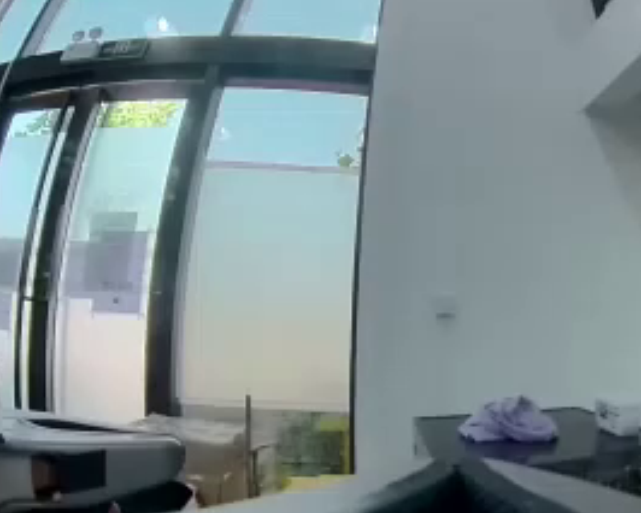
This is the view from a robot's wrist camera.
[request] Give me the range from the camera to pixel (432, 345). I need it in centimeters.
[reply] 137.8 centimeters
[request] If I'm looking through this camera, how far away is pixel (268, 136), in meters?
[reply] 1.969 meters
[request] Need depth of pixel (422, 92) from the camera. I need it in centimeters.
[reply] 159.5 centimeters
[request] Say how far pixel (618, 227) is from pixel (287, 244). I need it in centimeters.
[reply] 165.2 centimeters
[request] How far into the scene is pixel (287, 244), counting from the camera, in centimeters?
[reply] 184.9 centimeters
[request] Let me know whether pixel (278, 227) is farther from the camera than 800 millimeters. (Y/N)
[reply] Y
